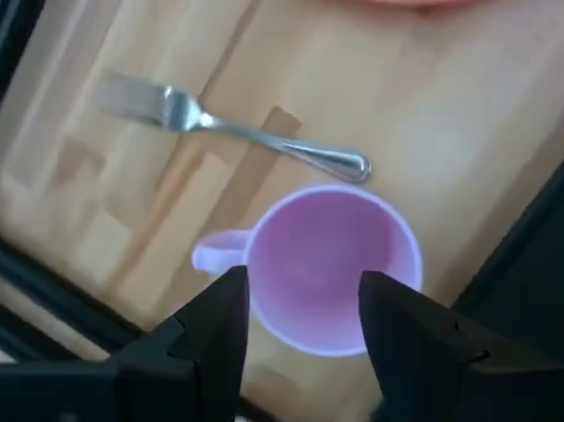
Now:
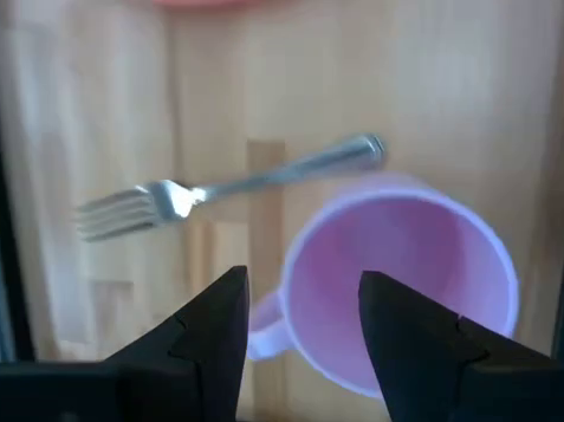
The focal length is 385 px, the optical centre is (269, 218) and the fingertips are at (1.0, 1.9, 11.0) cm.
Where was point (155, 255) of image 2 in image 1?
[142, 150]
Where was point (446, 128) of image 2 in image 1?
[421, 181]
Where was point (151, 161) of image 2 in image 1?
[188, 71]
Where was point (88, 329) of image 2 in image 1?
[40, 177]
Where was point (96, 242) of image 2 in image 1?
[95, 108]
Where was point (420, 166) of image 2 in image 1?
[390, 195]
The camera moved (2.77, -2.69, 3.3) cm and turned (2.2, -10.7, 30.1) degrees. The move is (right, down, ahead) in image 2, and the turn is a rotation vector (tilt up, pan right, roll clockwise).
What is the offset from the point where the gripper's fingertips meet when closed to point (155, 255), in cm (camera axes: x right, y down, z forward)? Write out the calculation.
In image 1: (142, 150)
Lens distortion: small
Without the rotation = (142, 150) rotated by (-2.2, 10.7, -30.1) degrees = (203, 219)
Shift in x = 203 − 155 = 48 px
Pixels from centre = 203 − 269 = -66 px
Depth = (focal length × move right − pixels from centre × move ahead) / shift = (385 × 2.77 − (-66) × 3.3) / 48 = (1066.45 − (-217.8)) / 48 = 1284.25 / 48 = 26.8 cm
Right of the camera = (x − centre x) × depth / focal length = (155 − 269) × 26.8 / 385 = -7.9 cm
Down from the camera = (y − centre y) × depth / focal length = (255 − 218) × 26.8 / 385 = 2.6 cm
Offset = (right, down, depth) − fingertips = (-7.9, 2.6, 26.8) − (1.0, 1.9, 11.0) = (-8.9, 0.7, 15.8) cm
Between the fingers? no
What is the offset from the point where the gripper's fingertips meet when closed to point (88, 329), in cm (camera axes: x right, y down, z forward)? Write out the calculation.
In image 1: (40, 177)
Lens distortion: small
Without the rotation = (40, 177) rotated by (-2.2, 10.7, -30.1) degrees = (138, 287)
Shift in x = 138 − 88 = 50 px
Pixels from centre = 138 − 269 = -131 px
Depth = (focal length × move right − pixels from centre × move ahead) / shift = (385 × 2.77 − (-131) × 3.3) / 50 = (1066.45 − (-432.3)) / 50 = 1498.75 / 50 = 30.0 cm
Right of the camera = (x − centre x) × depth / focal length = (88 − 269) × 30.0 / 385 = -14.1 cm
Down from the camera = (y − centre y) × depth / focal length = (329 − 218) × 30.0 / 385 = 8.6 cm
Offset = (right, down, depth) − fingertips = (-14.1, 8.6, 30.0) − (1.0, 1.9, 11.0) = (-15.1, 6.7, 19.0) cm
Between the fingers? no
